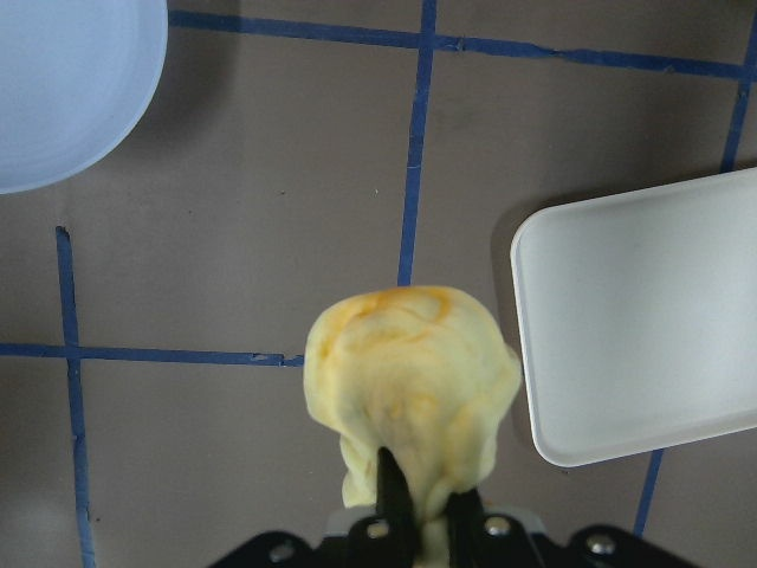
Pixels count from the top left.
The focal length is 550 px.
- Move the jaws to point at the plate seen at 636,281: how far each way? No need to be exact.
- 0.19 m to the right and 0.03 m up should do it.
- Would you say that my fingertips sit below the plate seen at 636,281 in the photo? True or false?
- True.
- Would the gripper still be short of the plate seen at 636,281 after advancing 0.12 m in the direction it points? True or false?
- True
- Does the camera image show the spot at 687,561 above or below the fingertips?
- In the camera image, the spot at 687,561 is below the fingertips.
